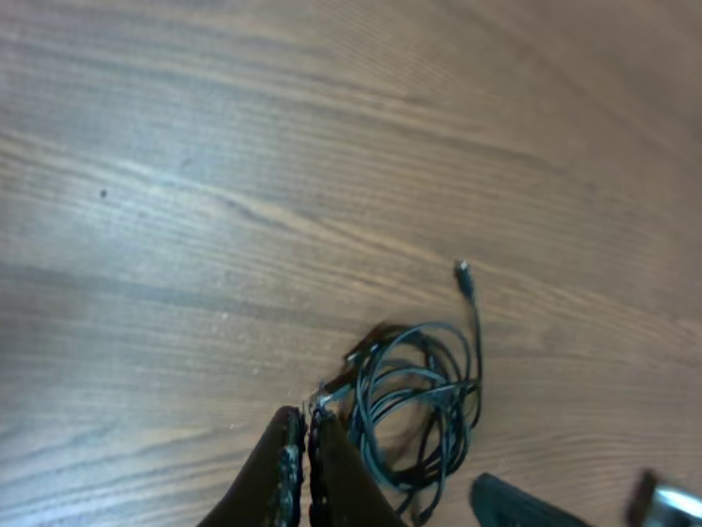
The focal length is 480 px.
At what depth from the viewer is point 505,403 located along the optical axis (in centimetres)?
49.9

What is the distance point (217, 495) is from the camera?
33.0cm

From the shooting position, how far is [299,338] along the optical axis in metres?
0.356

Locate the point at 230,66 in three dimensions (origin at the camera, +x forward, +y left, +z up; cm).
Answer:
(31.0, 8.0, 13.1)

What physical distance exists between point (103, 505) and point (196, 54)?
29.3cm

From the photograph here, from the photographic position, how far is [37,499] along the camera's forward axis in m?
0.265

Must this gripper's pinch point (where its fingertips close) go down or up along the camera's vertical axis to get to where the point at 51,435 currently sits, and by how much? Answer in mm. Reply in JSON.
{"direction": "down", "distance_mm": 68}

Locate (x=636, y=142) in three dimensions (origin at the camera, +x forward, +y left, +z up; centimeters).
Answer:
(59.5, -34.1, 14.5)

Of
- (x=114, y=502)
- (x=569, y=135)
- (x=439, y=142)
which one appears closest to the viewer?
(x=114, y=502)

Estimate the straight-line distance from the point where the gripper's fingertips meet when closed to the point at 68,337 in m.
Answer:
0.235

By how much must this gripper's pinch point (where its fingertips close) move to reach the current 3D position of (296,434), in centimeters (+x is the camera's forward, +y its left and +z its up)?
(-1.6, 0.1, 0.5)

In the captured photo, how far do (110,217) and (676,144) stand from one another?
2.264ft

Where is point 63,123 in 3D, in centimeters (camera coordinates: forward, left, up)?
(25.7, 16.4, 8.0)

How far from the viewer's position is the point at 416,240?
1.354 ft

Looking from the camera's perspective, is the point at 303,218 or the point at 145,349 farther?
the point at 303,218

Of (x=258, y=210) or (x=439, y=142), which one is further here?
(x=439, y=142)

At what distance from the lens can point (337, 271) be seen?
0.371 metres

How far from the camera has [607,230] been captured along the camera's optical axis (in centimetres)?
57.5

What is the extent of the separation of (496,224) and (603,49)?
0.252 m

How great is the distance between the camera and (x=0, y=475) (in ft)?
0.833

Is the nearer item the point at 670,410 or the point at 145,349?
the point at 145,349

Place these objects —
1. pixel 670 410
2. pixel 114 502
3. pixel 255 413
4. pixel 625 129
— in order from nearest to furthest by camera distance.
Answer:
pixel 114 502, pixel 255 413, pixel 625 129, pixel 670 410

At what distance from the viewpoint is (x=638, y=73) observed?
22.99 inches

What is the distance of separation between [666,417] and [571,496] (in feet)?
0.735

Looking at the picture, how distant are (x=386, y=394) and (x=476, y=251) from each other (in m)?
0.158

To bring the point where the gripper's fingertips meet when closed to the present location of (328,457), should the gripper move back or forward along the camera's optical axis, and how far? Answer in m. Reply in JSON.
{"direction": "back", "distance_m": 0.024}

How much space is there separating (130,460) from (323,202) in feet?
0.723
